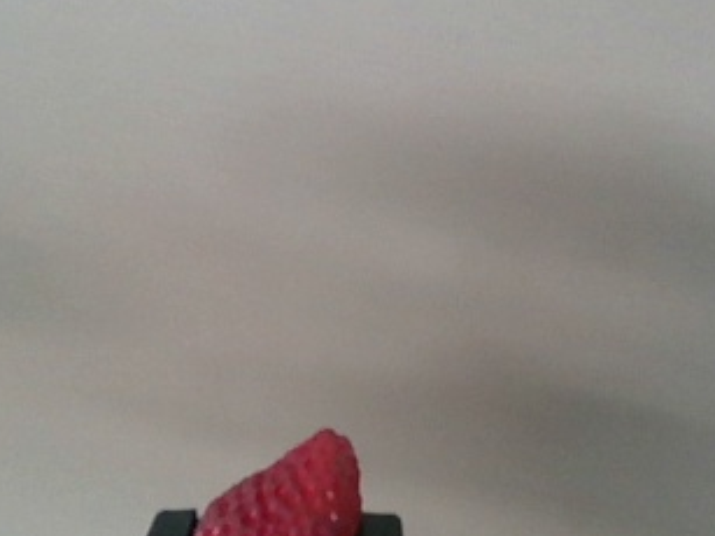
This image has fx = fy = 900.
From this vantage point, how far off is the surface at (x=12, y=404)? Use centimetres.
31.9 cm
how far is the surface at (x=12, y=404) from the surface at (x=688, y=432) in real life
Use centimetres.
23.1 cm
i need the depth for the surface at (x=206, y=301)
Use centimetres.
29.9 cm
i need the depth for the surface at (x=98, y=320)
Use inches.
12.0 in
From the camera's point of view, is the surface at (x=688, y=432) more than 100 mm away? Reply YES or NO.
YES
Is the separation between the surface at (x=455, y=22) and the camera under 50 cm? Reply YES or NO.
YES
